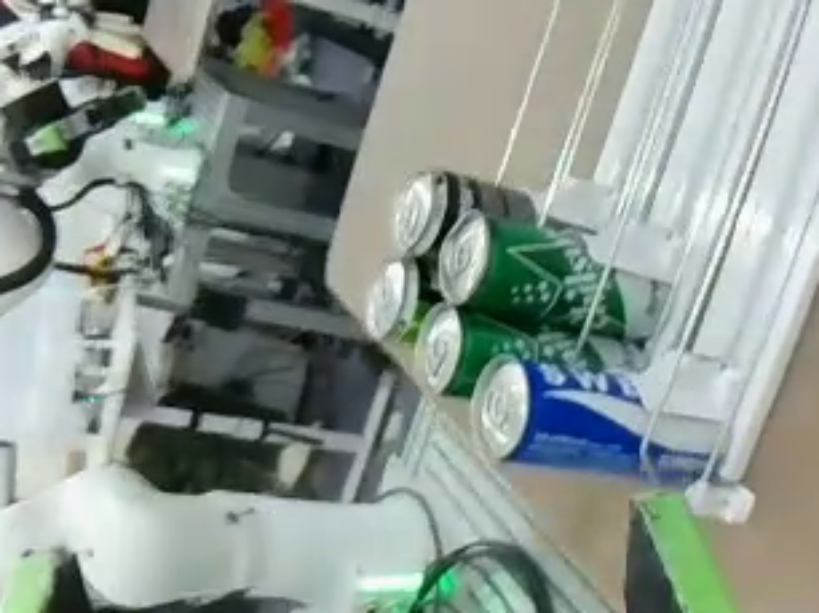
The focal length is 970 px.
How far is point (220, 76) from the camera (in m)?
2.763
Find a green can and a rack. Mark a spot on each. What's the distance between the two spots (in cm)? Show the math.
Green can: pixel (517, 271), depth ~ 51.9 cm
Rack: pixel (713, 196), depth ~ 55.7 cm
Difference in the image plane ~ 12.8 cm
Depth difference = 55.7 - 51.9 = 3.8 cm
Straight-line distance = sqrt(difference in the image plane**2 + depth difference**2) = sqrt(12.8**2 + 3.8**2) = 13.4 cm
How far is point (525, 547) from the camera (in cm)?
91.6
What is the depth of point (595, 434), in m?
0.463
